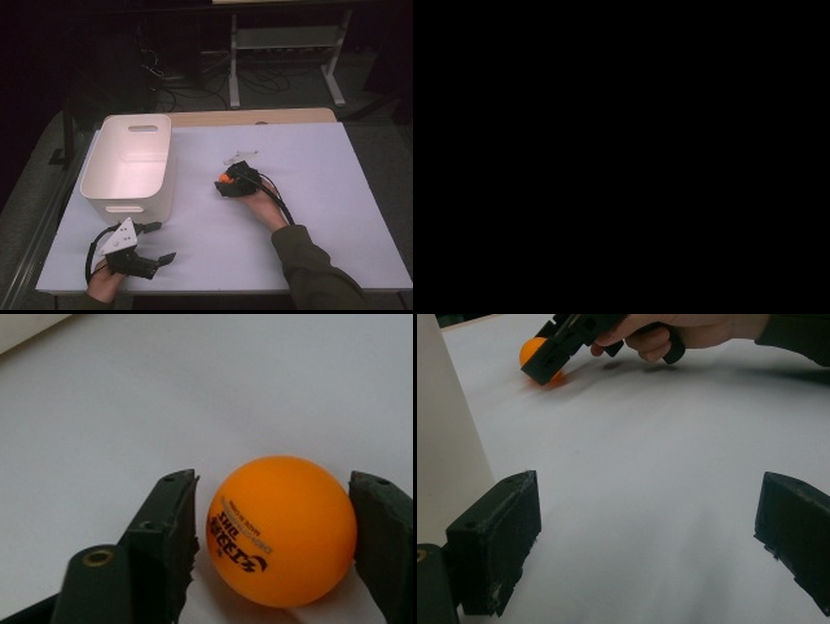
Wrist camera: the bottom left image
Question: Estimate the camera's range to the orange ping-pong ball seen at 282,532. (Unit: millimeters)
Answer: About 67 mm from the camera.

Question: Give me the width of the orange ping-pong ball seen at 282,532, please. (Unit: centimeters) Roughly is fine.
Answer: Somewhere near 3 cm.

